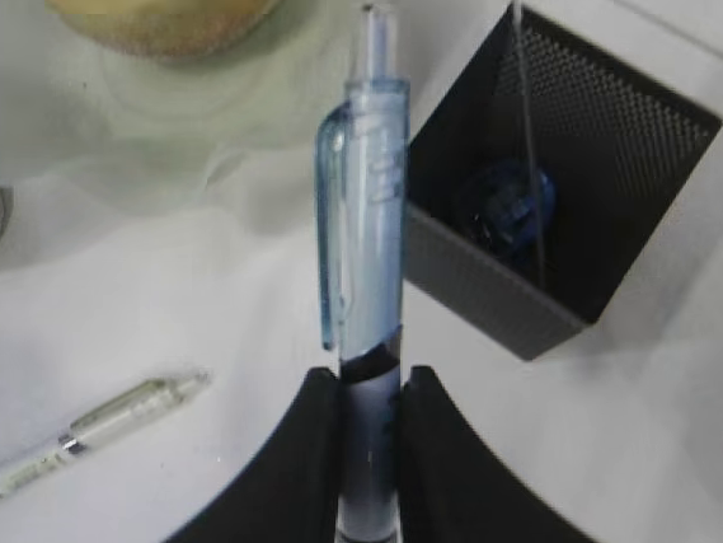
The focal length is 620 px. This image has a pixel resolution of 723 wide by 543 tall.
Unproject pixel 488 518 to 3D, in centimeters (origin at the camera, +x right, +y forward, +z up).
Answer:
(1.4, 7.1, -2.8)

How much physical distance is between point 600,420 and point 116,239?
23.6 cm

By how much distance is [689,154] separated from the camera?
18.7 centimetres

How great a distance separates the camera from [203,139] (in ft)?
1.01

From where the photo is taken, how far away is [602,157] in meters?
0.23

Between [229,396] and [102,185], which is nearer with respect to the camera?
[102,185]

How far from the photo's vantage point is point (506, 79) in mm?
216

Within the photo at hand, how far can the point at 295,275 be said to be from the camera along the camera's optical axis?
29.1 centimetres

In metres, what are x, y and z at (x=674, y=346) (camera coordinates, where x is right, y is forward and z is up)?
(0.135, 0.270, -0.032)

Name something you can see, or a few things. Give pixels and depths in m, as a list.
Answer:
- blue pen [366, 228]: 0.104 m
- black pen holder [472, 272]: 0.199 m

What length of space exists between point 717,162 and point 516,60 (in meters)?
0.14

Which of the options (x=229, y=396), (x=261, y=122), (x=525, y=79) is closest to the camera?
(x=525, y=79)

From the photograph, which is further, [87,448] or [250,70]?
[250,70]

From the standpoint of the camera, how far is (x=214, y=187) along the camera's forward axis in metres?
0.30

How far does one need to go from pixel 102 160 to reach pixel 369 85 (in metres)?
0.21

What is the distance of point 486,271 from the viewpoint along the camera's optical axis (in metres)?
0.19

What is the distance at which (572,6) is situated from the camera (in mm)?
309

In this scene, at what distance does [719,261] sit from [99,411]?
284mm
